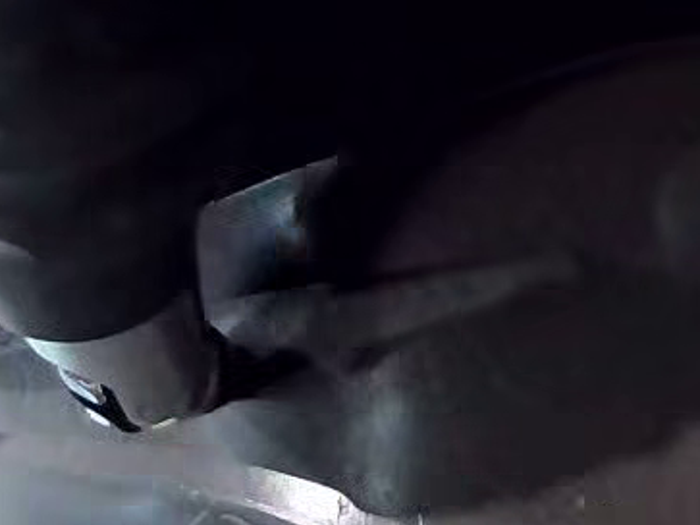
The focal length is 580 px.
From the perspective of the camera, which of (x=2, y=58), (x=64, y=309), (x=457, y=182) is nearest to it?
(x=2, y=58)

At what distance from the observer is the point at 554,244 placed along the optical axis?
0.255ft

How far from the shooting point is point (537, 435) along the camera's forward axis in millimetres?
73

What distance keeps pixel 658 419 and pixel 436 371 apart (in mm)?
28

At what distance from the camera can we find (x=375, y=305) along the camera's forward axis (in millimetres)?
91

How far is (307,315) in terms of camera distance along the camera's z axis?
0.320 ft

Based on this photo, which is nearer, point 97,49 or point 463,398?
point 97,49

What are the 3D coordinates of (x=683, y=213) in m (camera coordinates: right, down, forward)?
(0.039, -0.006, 0.071)

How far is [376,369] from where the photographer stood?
0.089 m

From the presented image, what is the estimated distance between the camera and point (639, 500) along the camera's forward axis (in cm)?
6.6

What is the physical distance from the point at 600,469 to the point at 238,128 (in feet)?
0.189

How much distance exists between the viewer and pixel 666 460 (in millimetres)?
65

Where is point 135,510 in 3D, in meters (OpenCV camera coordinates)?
(-0.044, 0.052, 0.118)

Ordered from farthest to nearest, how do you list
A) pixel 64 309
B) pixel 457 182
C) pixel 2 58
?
pixel 457 182 → pixel 64 309 → pixel 2 58

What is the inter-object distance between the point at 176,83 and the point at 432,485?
0.198ft

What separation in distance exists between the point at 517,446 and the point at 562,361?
0.012m

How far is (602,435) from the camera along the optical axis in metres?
0.069

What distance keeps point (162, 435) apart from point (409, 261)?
66 millimetres

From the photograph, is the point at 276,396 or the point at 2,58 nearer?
the point at 2,58

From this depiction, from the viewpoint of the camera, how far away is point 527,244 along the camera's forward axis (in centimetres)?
7.9

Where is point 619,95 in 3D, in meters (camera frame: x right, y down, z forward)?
(0.034, -0.021, 0.077)

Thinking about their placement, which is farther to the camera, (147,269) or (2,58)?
(147,269)
